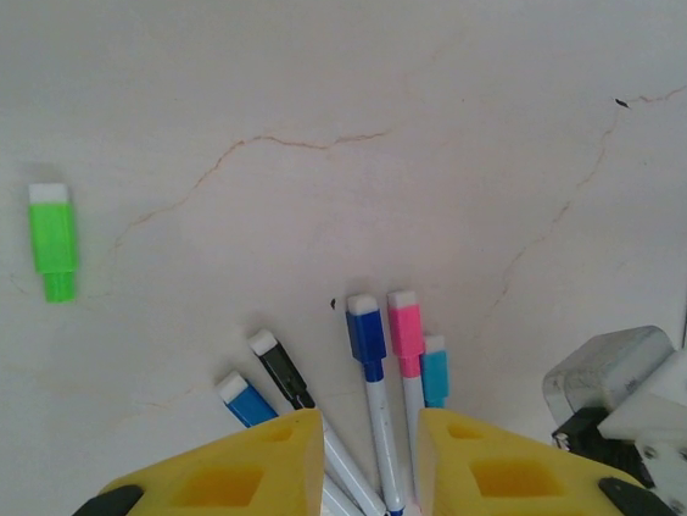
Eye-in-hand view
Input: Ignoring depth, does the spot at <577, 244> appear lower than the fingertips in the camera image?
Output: no
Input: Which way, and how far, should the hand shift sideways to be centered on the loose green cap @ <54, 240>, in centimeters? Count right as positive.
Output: -10.9
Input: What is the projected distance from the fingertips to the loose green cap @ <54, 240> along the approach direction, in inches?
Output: 3.2
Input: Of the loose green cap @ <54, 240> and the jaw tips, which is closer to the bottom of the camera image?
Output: the jaw tips
